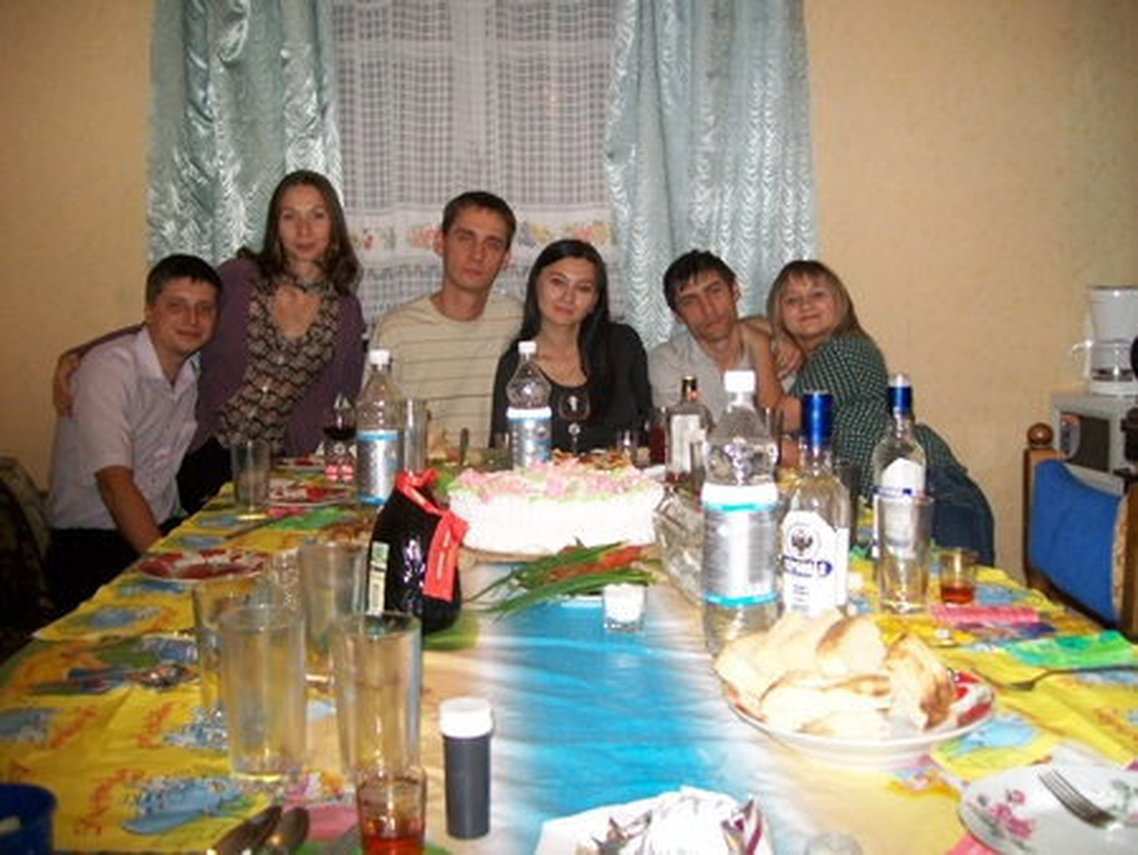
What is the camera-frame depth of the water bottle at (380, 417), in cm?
209.3
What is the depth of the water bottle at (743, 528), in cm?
126.5
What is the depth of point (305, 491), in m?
2.348
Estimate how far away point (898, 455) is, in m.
1.605
